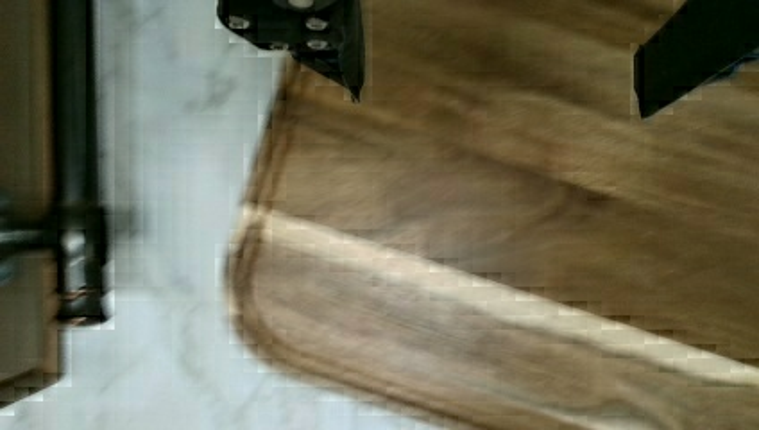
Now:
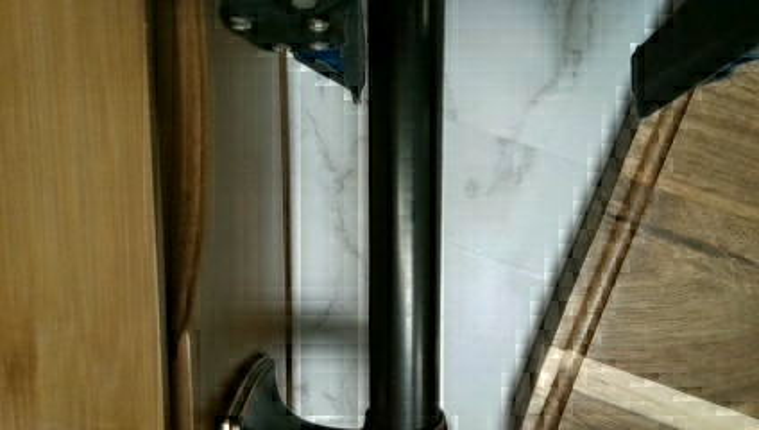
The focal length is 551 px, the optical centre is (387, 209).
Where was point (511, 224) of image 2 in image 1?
[220, 130]
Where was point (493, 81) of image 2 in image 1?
[203, 34]
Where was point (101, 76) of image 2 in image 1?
out of view
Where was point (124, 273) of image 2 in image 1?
out of view
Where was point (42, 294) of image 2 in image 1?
out of view
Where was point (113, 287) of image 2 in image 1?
out of view
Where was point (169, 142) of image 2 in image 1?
out of view
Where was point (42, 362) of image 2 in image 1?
out of view
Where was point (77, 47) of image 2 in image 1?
out of view
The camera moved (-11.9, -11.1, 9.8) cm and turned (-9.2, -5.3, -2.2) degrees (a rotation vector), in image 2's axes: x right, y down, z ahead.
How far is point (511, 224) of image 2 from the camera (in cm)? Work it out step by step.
Same point in image 1: (220, 130)
Lens distortion: small
With the camera's turn undone = (220, 130) rotated by (9.2, 5.3, 2.2) degrees = (274, 34)
Shift in x = 274 - 511 = -237 px
Pixels from centre = 274 - 387 = -113 px
Depth = (focal length · move right - pixels from centre · move ahead) / shift = (551 · (-11.9) - (-113) · 9.8) / (-237) = (-6556.9 - (-1107.4)) / (-237) = -5449.5 / (-237) = 23.0 cm
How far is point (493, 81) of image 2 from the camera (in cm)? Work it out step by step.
Same point in image 1: (203, 34)
Lens distortion: small
With the camera's turn undone = (203, 34) rotated by (9.2, 5.3, 2.2) degrees = (257, -70)
Shift in x = 257 - 493 = -236 px
Pixels from centre = 257 - 387 = -130 px
Depth = (focal length · move right - pixels from centre · move ahead) / shift = (551 · (-11.9) - (-130) · 9.8) / (-236) = (-6556.9 - (-1274)) / (-236) = -5282.9 / (-236) = 22.4 cm
